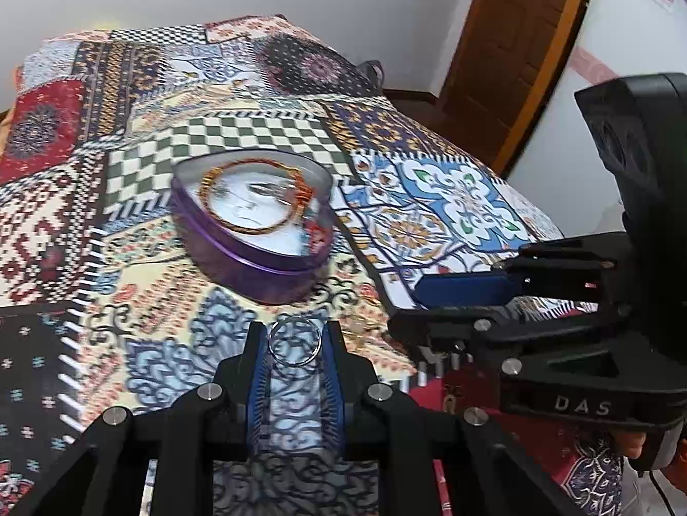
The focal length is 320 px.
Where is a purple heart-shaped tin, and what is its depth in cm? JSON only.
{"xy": [252, 255], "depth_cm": 14.1}
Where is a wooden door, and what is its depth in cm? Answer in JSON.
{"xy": [517, 39], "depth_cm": 114.3}
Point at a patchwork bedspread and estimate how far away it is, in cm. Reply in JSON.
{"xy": [445, 208], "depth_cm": 24.5}
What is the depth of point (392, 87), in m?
1.83
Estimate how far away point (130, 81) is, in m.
0.44
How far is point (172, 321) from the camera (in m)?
0.15
